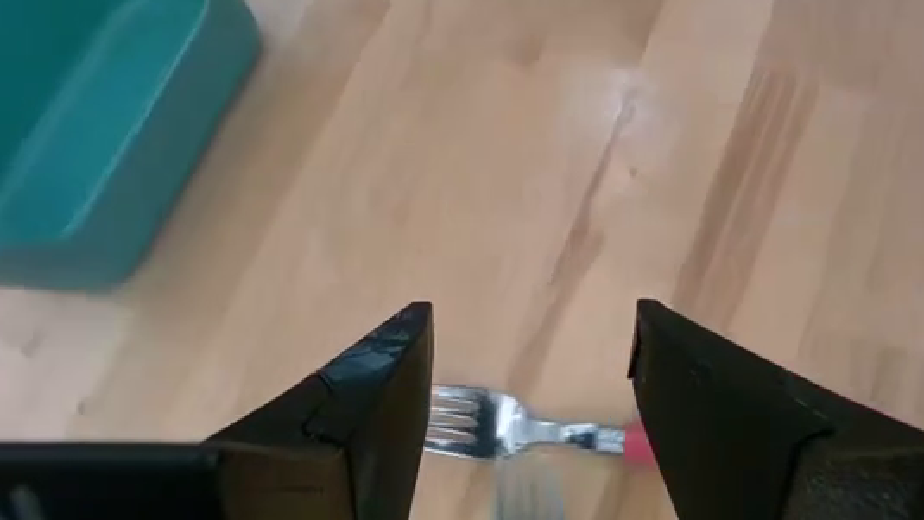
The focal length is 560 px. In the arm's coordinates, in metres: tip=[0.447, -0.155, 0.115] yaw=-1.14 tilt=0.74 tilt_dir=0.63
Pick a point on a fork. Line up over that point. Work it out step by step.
Fork: at (484, 427)
Where the gripper would land: (551, 389)
Offset right in the picture ≈ -0.026 m
Offset up in the picture ≈ -0.013 m
Picture right, in the arm's axes = (cos(yaw), sin(yaw)) = (cos(-1.14), sin(-1.14)) = (0.418, -0.909)
Picture up, in the arm's axes = (-sin(yaw), cos(yaw)) = (0.909, 0.418)
Move = offset right × picture right + offset up × picture up = -0.026 × (0.418, -0.909) + (-0.013) × (0.909, 0.418) = (-0.023, 0.018) m
New position = tip + move = (0.447, -0.155) + (-0.023, 0.018) = (0.424, -0.137) m
Distance to move = √((-0.023)² + 0.018²) = 0.029 m
Lined up to begin with (within 0.02 m)? 0.029 ≥ 0.02, so no
